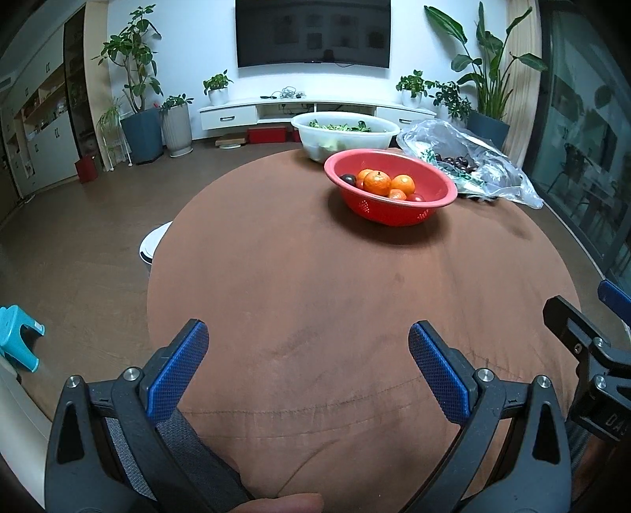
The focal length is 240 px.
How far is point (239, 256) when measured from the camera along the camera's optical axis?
27.3cm

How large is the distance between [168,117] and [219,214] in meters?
2.074

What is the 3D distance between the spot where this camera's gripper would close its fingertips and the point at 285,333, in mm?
80

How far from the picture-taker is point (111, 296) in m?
0.822

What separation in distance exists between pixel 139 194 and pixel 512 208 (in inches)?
81.81

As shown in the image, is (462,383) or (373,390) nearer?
(462,383)

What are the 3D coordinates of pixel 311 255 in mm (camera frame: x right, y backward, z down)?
(4, -275, 2)

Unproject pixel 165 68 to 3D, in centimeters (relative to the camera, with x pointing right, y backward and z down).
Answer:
(-138.7, -153.3, -179.0)

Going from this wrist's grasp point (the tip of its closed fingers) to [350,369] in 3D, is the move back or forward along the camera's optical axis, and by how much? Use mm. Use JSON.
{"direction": "forward", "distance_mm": 44}

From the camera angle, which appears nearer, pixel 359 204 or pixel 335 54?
pixel 359 204

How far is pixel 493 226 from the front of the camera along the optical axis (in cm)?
33.0

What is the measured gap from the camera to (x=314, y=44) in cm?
155.0

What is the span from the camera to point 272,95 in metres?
1.841

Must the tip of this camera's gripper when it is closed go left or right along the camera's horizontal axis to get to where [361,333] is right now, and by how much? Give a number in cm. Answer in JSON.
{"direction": "right", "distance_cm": 4.6}

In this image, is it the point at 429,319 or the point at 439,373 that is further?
the point at 429,319

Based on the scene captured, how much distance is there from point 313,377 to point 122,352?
87.8cm

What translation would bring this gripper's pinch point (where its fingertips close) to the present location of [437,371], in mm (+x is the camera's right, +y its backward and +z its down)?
(50, 55, 11)

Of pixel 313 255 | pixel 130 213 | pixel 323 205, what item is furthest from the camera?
pixel 130 213

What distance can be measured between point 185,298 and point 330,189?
0.928ft

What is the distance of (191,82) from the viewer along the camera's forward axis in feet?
5.512

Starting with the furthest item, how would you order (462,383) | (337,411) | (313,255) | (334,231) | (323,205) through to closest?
(323,205) > (334,231) > (313,255) > (337,411) > (462,383)

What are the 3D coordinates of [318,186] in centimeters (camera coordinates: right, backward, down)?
(1.8, -40.5, -11.4)

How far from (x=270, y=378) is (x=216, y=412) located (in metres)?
0.052

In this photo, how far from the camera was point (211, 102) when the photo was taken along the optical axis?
1.744 metres

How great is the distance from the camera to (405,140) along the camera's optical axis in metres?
0.425

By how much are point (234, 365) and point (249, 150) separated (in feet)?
6.824

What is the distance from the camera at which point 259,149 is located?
1949 mm
